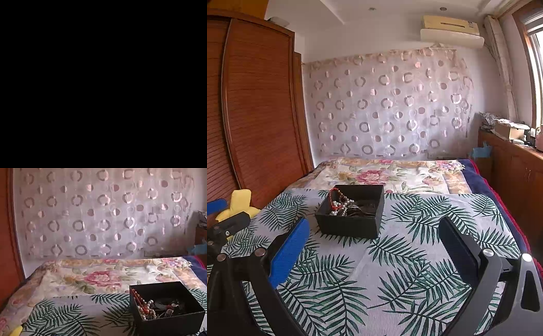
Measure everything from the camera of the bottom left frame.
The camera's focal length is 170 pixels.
Operator: I want to know how far the jewelry located at (147, 311) is from the camera. Measure in feet. Just the number.
Robot: 1.1
Operator: Can you tell me whether the spot at pixel (79, 311) or the spot at pixel (73, 176) is closer to the camera?
Robot: spot at pixel (79, 311)
Operator: Distance of the spot at pixel (180, 264) from camera < 7 feet? Answer yes or no.
Robot: Yes.
